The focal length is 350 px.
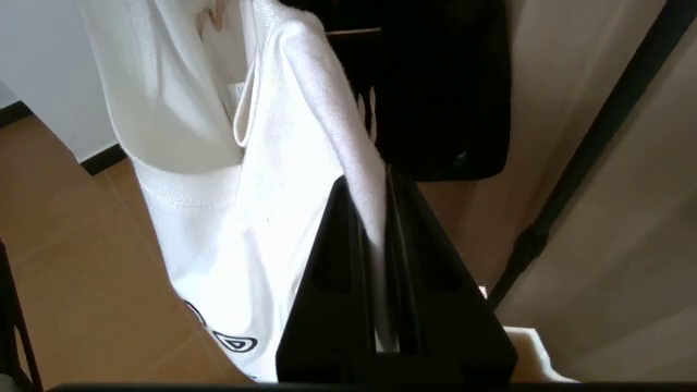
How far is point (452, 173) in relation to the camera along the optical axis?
2.284 feet

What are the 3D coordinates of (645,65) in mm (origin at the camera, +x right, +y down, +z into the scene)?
(212, -94, 248)

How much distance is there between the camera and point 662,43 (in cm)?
23.5

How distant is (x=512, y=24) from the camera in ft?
1.647

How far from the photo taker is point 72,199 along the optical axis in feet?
5.650

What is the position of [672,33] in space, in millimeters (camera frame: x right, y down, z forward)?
(212, -108, 228)

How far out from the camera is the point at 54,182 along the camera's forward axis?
1801mm

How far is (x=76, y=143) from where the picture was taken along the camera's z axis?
1.725 meters

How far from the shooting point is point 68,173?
6.015 ft

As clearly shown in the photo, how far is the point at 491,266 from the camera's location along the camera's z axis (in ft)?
3.266

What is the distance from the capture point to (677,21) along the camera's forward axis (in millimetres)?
223
